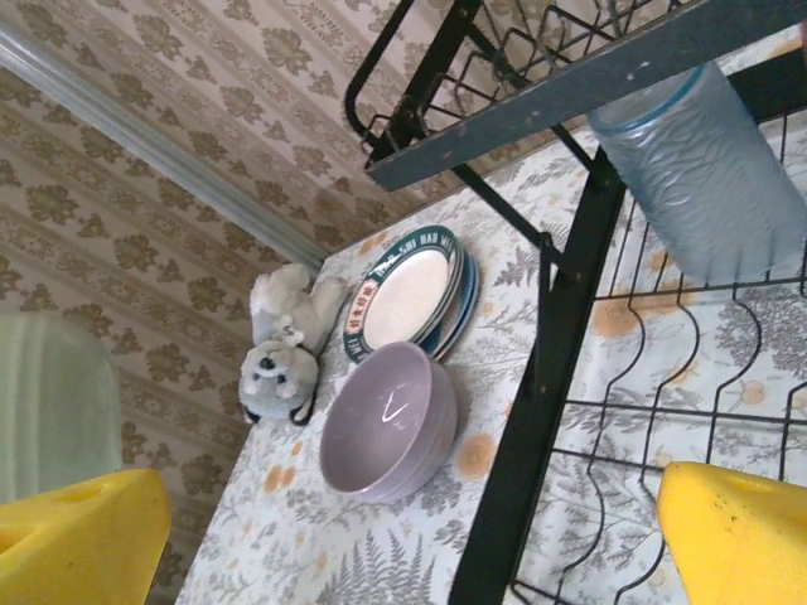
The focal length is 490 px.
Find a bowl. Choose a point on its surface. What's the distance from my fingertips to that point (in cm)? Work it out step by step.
Where the fingertips would meet: at (413, 489), depth ≈ 9.3 cm
Bowl: at (391, 425), depth ≈ 51.9 cm
Forward = object depth - fingertip depth = 51.9 - 9.3 = 42.6 cm
Right of the fingertips ≈ -1.8 cm
Down from the fingertips ≈ 9.4 cm
Distance = sqrt(forward^2 + right^2 + down^2) = sqrt(42.6^2 + (-1.8)^2 + 9.4^2) = 43.7 cm
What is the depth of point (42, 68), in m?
0.769
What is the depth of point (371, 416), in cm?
52.9
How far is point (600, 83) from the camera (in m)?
0.161
